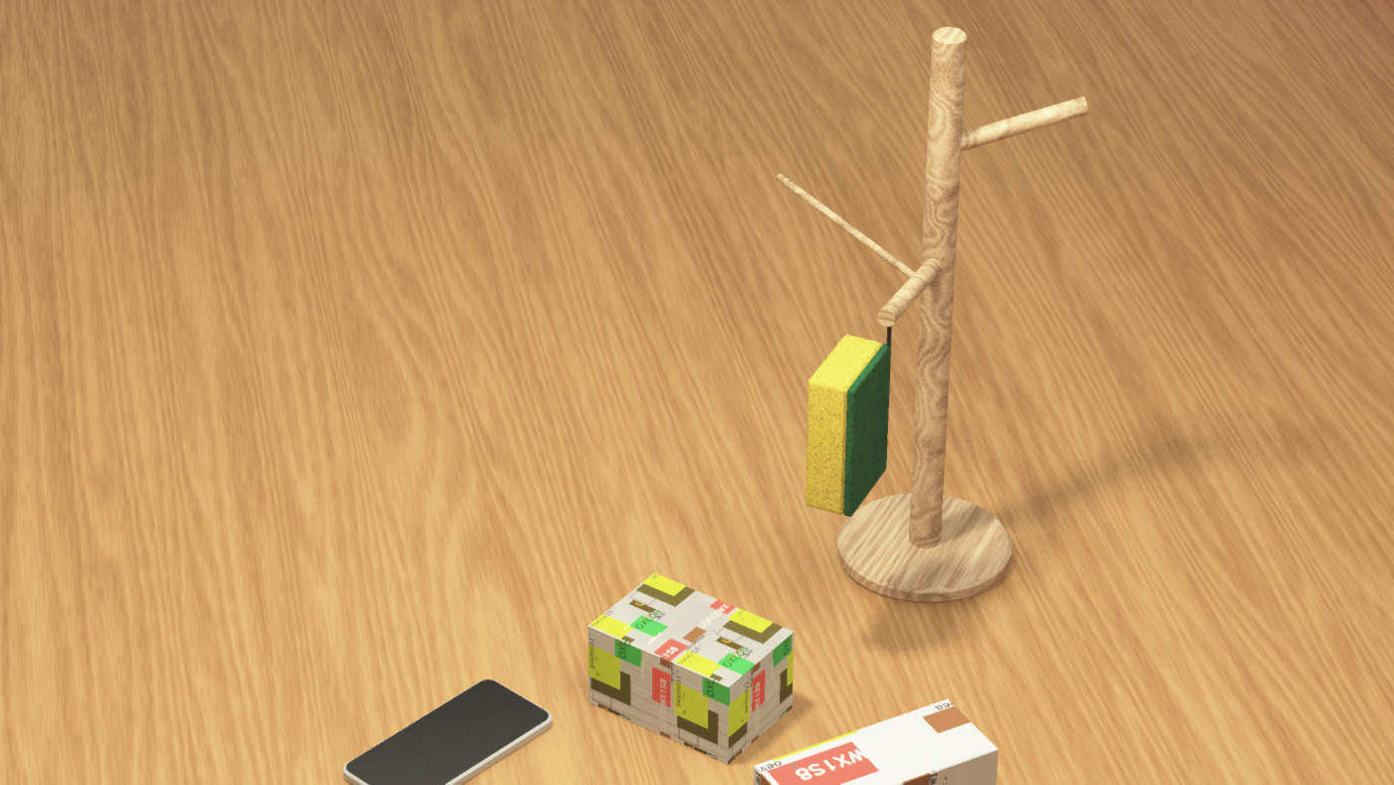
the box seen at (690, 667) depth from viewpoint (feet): 7.6
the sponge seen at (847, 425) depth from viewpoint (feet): 7.6
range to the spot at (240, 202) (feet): 10.0
